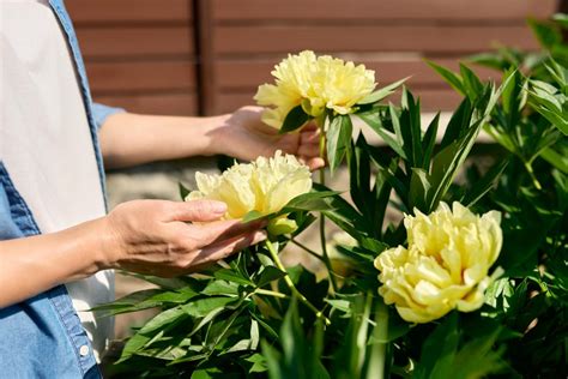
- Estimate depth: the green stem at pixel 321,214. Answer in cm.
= 141.9
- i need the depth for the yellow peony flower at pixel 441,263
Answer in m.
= 1.214
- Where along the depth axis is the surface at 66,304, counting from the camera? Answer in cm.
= 145.7
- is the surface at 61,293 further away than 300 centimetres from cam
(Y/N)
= N.
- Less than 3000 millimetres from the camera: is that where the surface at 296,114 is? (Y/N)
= Y.
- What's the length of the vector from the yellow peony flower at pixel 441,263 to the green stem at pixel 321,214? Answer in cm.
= 24.1
